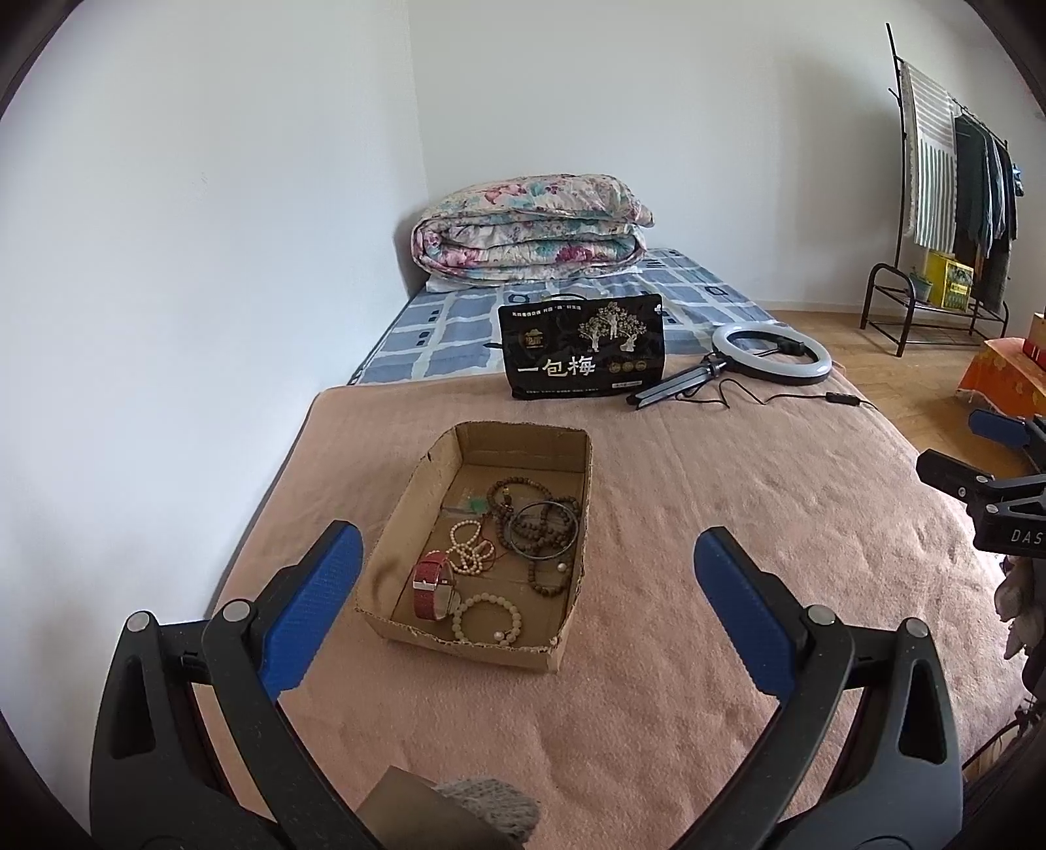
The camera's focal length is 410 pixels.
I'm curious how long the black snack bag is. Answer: 234 mm
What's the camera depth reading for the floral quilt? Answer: 1119 mm
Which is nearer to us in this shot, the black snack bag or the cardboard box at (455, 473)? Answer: the cardboard box
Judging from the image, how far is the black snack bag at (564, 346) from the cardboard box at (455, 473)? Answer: 238 mm
